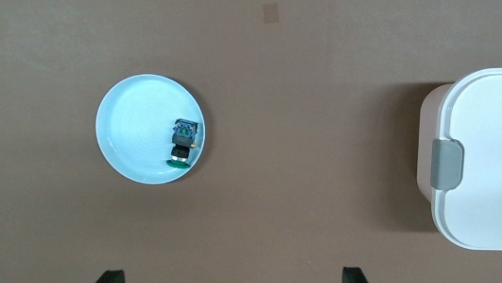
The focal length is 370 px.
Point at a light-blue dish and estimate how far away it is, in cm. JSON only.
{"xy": [137, 114], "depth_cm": 61.5}
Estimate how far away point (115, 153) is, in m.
0.625
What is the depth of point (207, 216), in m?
0.642
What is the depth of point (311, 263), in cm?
64.8
